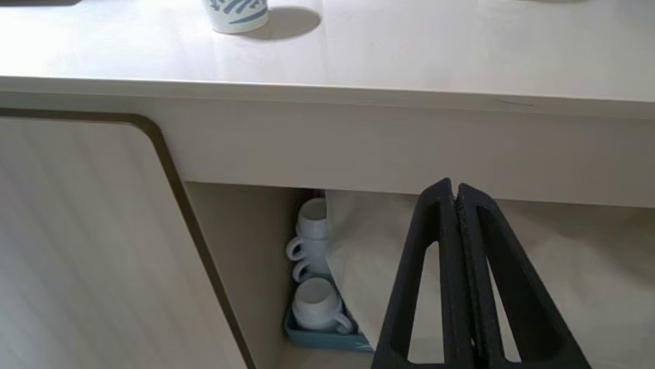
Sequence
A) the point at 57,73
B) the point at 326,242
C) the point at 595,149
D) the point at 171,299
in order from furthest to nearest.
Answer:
1. the point at 326,242
2. the point at 171,299
3. the point at 57,73
4. the point at 595,149

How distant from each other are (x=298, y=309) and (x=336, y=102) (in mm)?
447

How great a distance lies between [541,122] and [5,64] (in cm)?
44.4

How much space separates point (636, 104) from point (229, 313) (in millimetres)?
478

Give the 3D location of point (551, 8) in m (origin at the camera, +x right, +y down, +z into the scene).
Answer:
(0.212, -0.167, 0.495)

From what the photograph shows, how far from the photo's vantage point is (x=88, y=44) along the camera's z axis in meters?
0.520

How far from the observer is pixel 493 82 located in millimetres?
398

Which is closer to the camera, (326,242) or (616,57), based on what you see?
(616,57)

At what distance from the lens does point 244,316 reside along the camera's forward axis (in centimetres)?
67.6

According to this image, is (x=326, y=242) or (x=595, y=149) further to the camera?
(x=326, y=242)

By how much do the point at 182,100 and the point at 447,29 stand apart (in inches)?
9.18

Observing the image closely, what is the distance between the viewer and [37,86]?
0.485 meters

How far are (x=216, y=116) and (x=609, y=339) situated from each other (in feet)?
1.816

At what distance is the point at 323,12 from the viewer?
20.74 inches

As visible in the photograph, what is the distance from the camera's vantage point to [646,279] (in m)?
0.606

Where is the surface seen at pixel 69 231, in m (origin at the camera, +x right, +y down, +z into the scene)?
(-0.262, 0.049, 0.598)

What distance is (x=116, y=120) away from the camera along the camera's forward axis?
0.486 m

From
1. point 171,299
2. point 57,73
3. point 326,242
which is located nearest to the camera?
point 57,73

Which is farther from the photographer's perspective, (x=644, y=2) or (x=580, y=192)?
(x=644, y=2)

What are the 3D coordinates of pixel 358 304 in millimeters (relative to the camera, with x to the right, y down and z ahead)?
(44, 163, 724)

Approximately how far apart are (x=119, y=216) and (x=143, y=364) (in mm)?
285

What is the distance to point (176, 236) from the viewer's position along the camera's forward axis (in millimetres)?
558

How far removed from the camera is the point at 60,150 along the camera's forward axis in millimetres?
521
